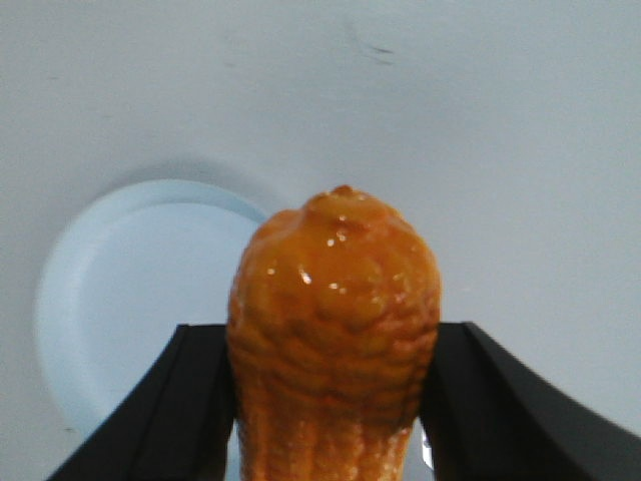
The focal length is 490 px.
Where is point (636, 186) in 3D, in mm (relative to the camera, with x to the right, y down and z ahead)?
(171, -22, 266)

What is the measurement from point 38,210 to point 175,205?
0.091 m

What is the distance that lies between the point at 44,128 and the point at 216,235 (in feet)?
0.425

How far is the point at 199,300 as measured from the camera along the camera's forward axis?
0.985 ft

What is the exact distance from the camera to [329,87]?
0.940 ft

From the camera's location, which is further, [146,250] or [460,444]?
[146,250]

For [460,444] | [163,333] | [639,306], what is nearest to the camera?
[460,444]

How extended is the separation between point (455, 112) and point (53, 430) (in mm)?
316

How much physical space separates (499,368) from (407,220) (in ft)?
0.637

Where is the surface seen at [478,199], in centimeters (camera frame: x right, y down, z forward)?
(9.0, -1.6, 27.8)

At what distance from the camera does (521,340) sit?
0.907ft

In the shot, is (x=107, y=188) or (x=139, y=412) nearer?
(x=139, y=412)

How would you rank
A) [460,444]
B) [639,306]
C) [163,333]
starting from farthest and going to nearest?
[163,333], [639,306], [460,444]

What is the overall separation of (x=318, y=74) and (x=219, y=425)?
0.757 ft

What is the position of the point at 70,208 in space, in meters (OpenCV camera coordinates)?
(-0.154, -0.013, 0.311)

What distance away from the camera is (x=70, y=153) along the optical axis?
0.309 meters

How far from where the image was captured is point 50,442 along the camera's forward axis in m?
0.319

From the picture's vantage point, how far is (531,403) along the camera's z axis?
0.271 feet

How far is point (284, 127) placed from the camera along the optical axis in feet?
0.954

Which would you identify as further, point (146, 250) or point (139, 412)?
point (146, 250)

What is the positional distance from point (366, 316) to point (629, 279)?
0.784ft

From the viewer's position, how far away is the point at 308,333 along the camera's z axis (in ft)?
0.294

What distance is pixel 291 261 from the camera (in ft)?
0.299
